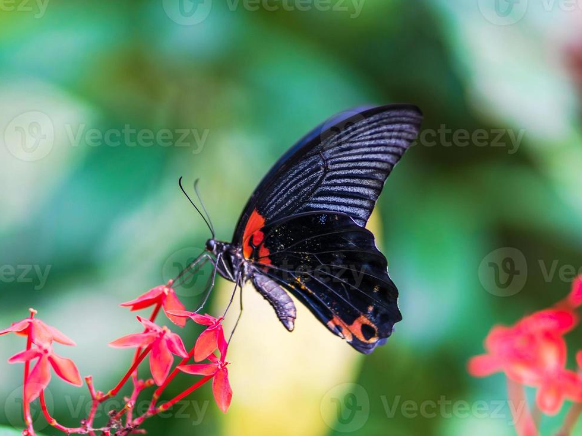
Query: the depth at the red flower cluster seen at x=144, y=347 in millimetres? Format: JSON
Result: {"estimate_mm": 348}
